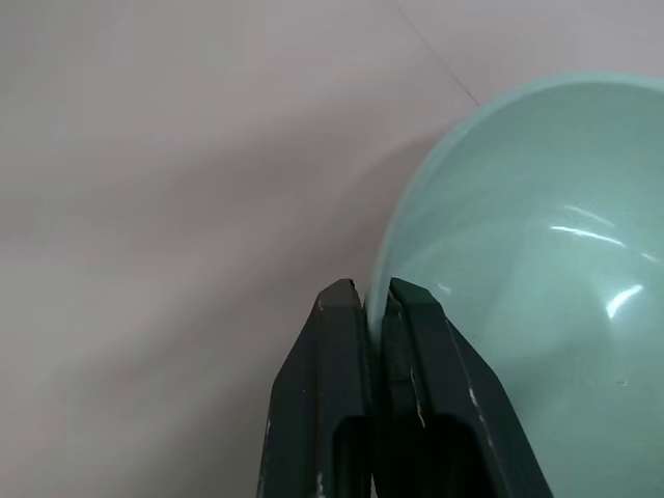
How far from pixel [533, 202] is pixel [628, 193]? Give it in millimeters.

29 mm

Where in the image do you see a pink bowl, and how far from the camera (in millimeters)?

Not visible

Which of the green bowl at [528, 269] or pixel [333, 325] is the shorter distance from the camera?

Pixel [333, 325]

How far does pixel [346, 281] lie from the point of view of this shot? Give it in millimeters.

83 mm

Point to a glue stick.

Not visible

